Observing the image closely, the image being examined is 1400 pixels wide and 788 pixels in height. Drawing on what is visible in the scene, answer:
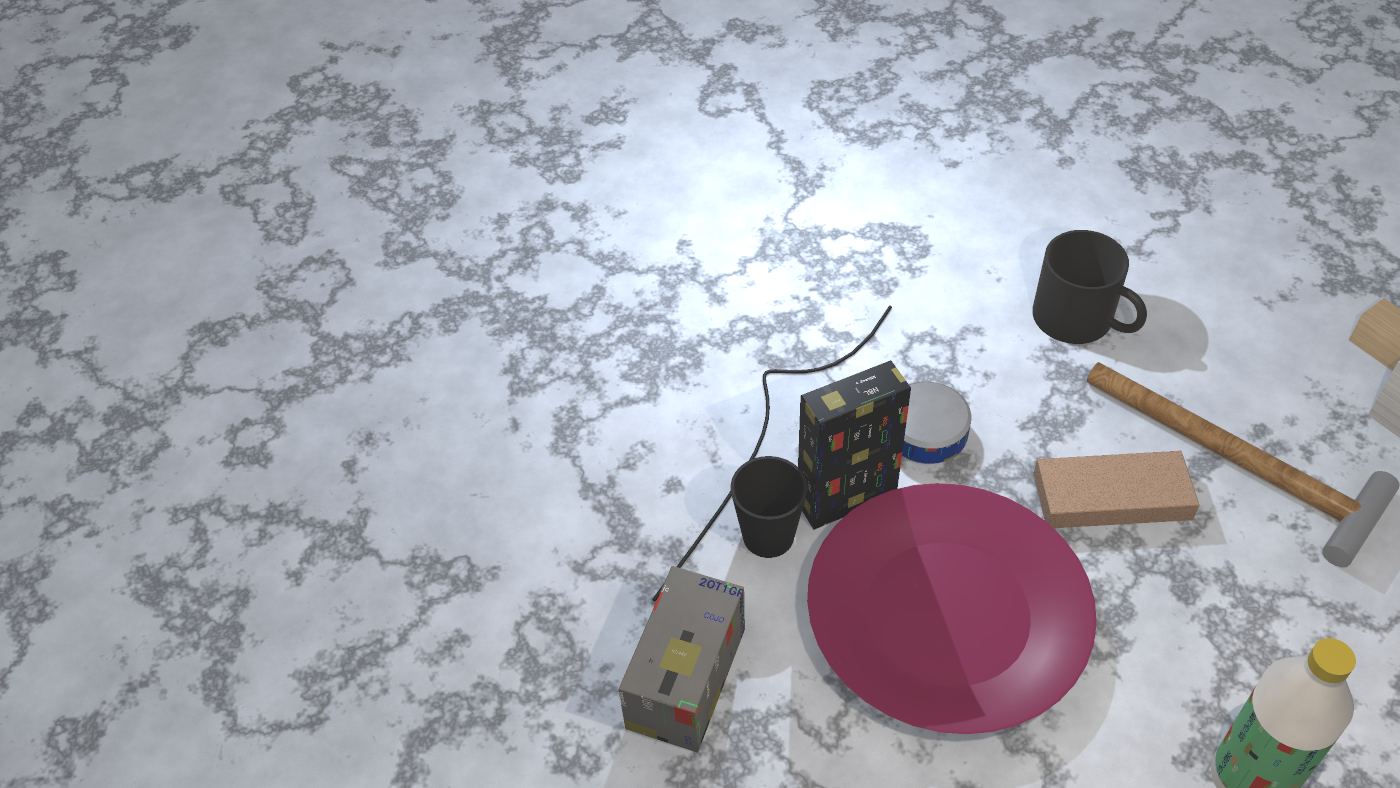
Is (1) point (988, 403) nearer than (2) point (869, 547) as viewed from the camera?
No

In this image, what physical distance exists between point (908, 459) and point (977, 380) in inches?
5.23

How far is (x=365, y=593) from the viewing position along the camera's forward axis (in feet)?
4.322

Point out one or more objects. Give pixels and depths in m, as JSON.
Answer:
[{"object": "hammer", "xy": [1264, 465], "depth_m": 1.346}, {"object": "mug", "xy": [1082, 305], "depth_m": 1.434}]

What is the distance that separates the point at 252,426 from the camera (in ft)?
4.755

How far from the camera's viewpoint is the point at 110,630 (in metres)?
1.302

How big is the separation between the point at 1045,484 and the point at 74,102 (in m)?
1.324

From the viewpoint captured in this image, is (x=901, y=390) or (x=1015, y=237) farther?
(x=1015, y=237)

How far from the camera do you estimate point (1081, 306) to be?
1.435 metres

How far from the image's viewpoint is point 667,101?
1756 millimetres

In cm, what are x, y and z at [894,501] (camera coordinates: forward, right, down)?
(133.7, 18.9, 10.4)

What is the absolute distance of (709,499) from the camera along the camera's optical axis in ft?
4.500

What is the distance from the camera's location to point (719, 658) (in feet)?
3.903

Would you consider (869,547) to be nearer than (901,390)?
No

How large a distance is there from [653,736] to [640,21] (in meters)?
1.036

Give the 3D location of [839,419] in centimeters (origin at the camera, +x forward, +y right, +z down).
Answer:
(122.0, 12.4, 2.3)

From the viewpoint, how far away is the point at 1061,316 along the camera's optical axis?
57.36 inches

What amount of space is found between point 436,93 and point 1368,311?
1.135 m
